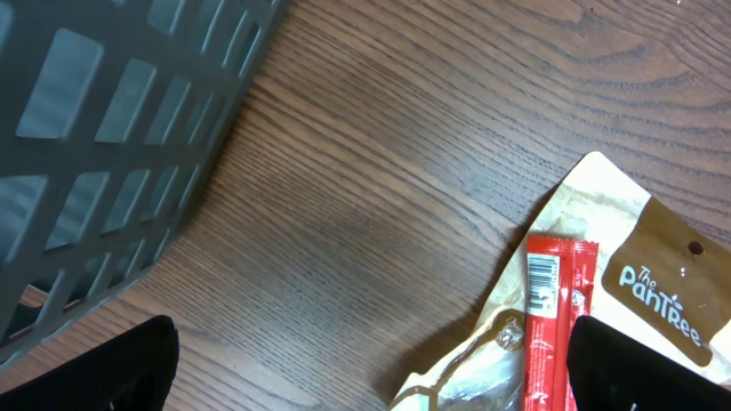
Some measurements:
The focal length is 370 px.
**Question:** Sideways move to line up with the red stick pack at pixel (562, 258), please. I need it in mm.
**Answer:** About 103 millimeters to the right, I think.

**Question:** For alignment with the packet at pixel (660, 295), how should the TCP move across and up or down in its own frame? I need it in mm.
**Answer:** Move 158 millimeters to the right and 57 millimeters down.

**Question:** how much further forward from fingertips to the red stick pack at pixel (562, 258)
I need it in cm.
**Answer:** Estimated 9.1 centimeters.

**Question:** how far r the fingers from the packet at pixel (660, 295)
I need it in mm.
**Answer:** It's 189 millimeters.

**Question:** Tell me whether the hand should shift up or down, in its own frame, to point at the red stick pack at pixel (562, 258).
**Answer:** Shift down.

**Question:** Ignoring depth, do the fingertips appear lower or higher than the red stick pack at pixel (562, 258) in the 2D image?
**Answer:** The fingertips are lower in the 2D image.

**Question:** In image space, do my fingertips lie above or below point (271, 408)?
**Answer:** In the photo, the fingertips are above point (271, 408).

